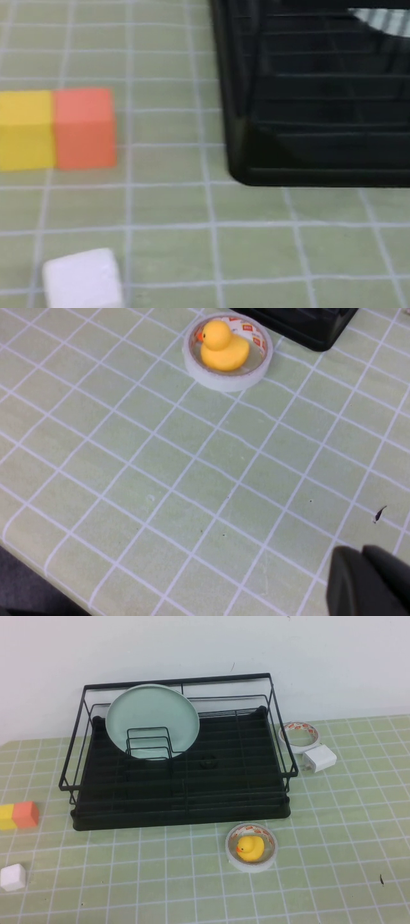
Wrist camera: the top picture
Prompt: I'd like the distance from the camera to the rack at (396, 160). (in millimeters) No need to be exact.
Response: Roughly 451 mm.

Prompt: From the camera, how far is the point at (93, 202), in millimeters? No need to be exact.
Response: Roughly 432 mm.

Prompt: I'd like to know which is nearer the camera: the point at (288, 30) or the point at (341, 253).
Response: The point at (341, 253).

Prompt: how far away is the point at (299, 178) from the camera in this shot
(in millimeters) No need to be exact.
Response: Roughly 450 mm.

